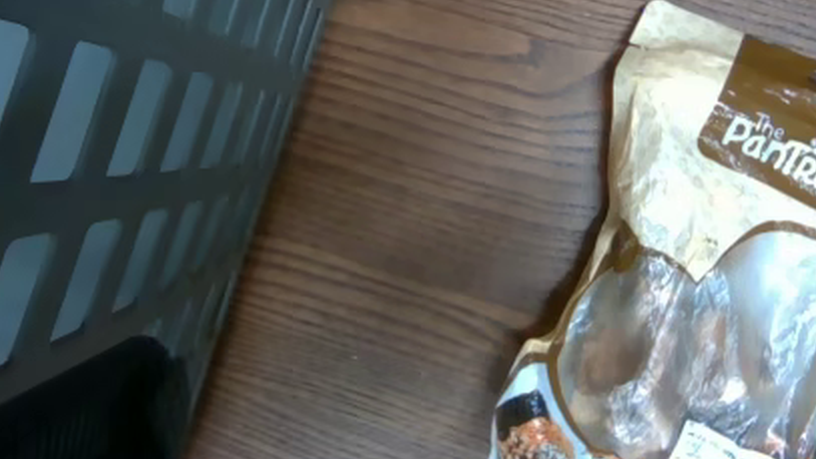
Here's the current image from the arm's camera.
**Question:** Do your fingertips sit right of the label?
(A) Yes (B) No
**Answer:** (B)

**Question:** In terms of horizontal position, does the snack pouch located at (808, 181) sit left of the gripper?
(A) No (B) Yes
**Answer:** (A)

**Question:** Quick check: if the gripper pushes 8 cm straight ahead, do the fingertips stop short of the label?
(A) Yes (B) No
**Answer:** (A)

